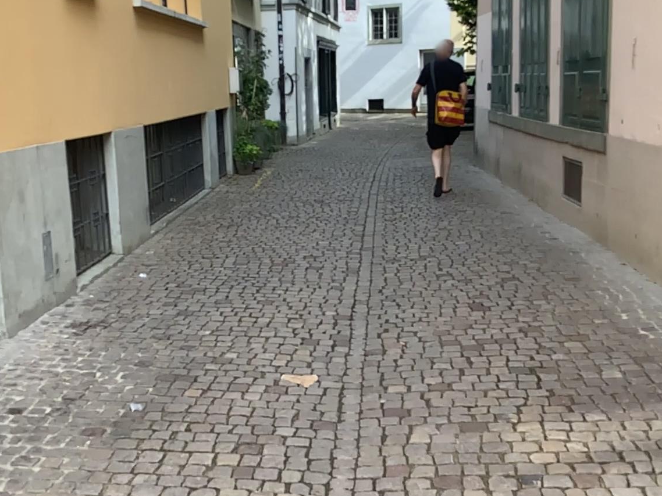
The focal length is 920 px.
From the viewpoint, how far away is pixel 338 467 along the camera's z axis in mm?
3498

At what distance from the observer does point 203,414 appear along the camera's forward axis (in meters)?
4.02

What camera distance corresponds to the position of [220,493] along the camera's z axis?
3.28m

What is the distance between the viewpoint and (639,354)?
4655 mm

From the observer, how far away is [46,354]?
481 cm

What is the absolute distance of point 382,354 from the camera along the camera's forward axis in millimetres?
4858

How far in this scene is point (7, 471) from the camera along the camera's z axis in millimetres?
3413
